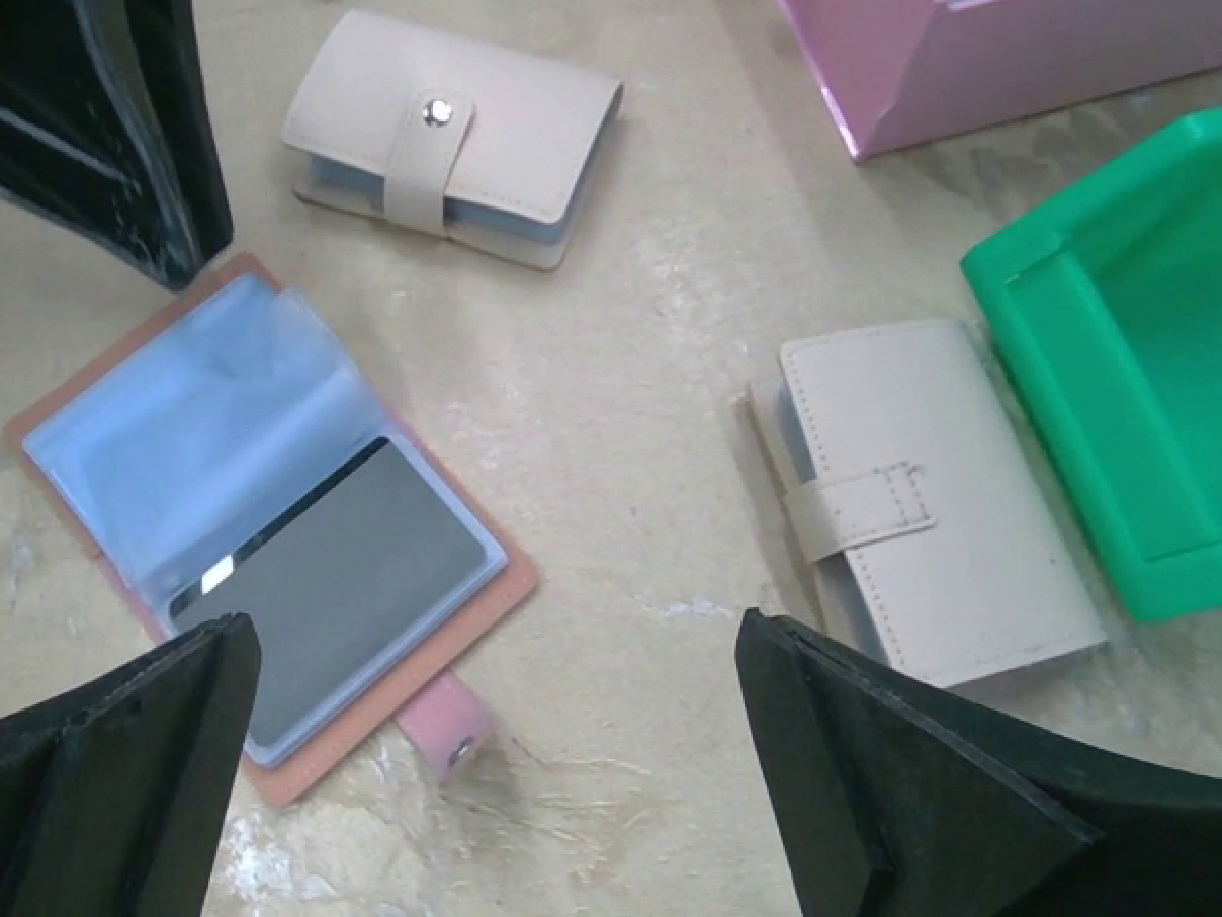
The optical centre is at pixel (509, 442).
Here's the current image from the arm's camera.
Please state where the grey credit card is relative to the camera as three numbers (x, y, z) in millimeters, using axes x right, y forward, z up. -> (-42, 269, -37)
